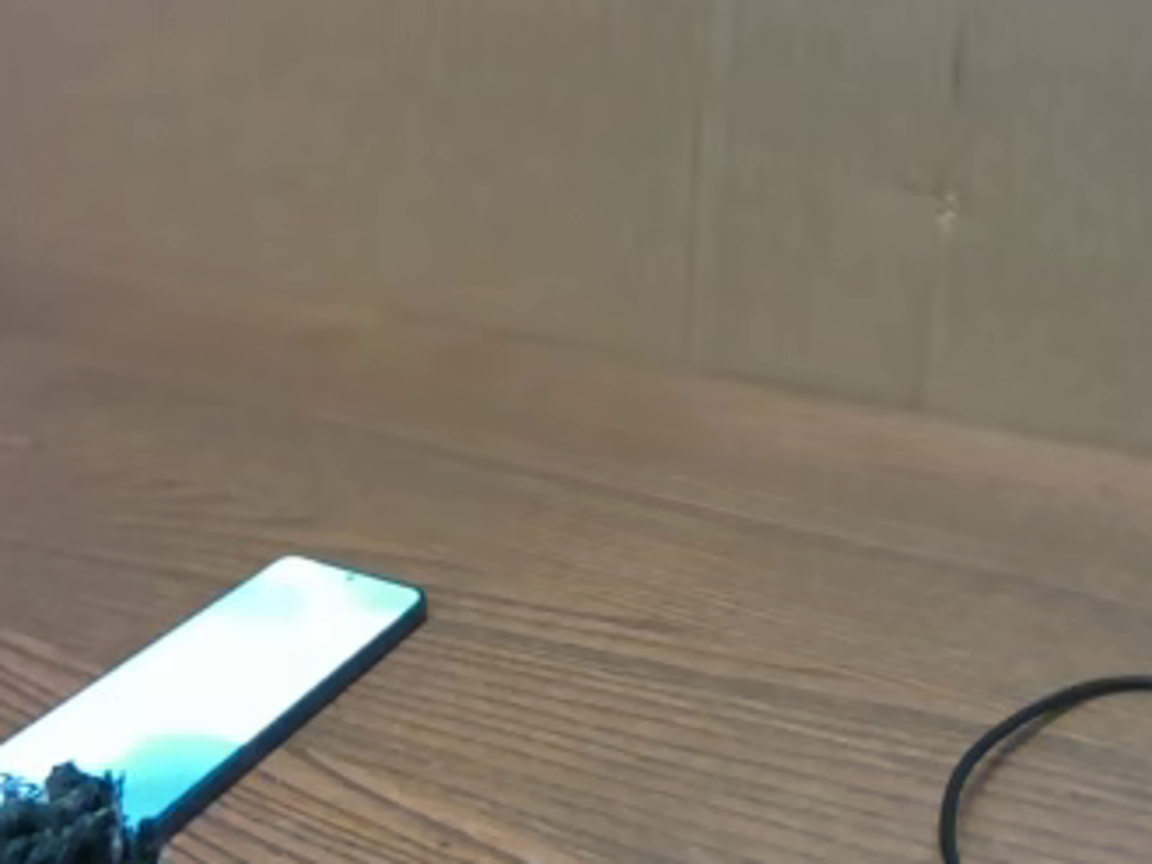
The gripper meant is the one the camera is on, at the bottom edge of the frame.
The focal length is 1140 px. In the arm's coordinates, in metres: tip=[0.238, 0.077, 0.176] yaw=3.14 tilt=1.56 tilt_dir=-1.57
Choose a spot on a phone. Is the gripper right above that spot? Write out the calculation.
Phone: at (201, 701)
Where the gripper would land: below the picture
Error right in the picture ≈ -0.174 m
Error up in the picture ≈ 0.239 m
Picture right, in the arm's axes = (cos(yaw), sin(yaw)) = (cos(3.14), sin(3.14)) = (-1.000, 0.002)
Picture up, in the arm's axes = (-sin(yaw), cos(yaw)) = (-0.002, -1.000)
Move = error right × picture right + error up × picture up = -0.174 × (-1.000, 0.002) + 0.239 × (-0.002, -1.000) = (0.174, -0.239) m
New position = tip + move = (0.238, 0.077) + (0.174, -0.239) = (0.412, -0.162) m
Distance to move = √(0.174² + (-0.239)²) = 0.296 m
Lined up (within 0.02 m)? 0.296 ≥ 0.02, so no
